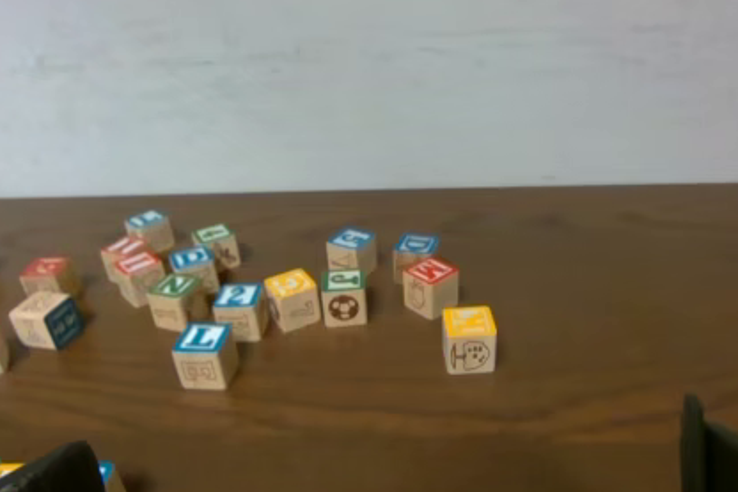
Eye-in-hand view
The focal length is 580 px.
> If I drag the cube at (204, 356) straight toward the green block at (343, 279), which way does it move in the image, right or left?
Right.
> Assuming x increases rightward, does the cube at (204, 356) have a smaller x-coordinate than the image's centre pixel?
Yes.
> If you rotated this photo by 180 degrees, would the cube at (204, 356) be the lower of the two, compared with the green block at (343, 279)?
No.
